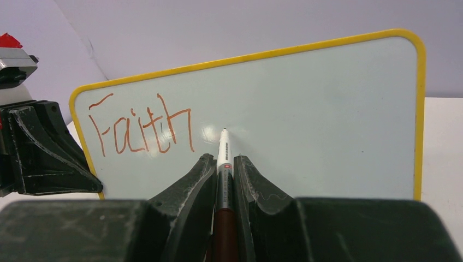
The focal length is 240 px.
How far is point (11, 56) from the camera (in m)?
0.237
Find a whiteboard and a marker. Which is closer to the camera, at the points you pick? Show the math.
Whiteboard: pixel (315, 103), depth ≈ 21.4 cm
Marker: pixel (225, 238), depth ≈ 8.7 cm
Depths: 8.7 < 21.4
Closer: marker
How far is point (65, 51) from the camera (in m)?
0.749
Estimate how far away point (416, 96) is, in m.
0.197
